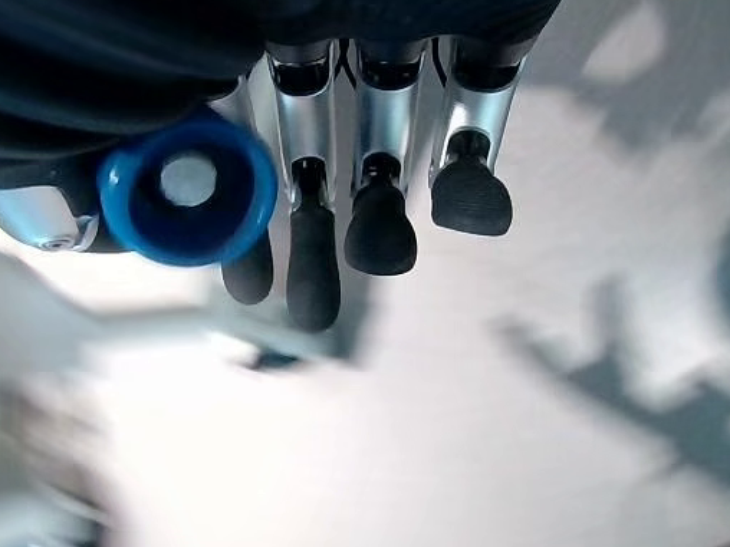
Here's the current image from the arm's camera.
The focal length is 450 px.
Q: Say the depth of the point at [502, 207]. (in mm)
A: 117 millimetres
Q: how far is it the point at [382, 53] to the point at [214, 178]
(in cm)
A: 5.8 centimetres
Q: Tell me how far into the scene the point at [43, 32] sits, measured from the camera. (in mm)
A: 39 millimetres
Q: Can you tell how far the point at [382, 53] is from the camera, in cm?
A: 10.8 centimetres
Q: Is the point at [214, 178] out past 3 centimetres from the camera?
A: yes
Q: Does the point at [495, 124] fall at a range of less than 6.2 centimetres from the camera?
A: no
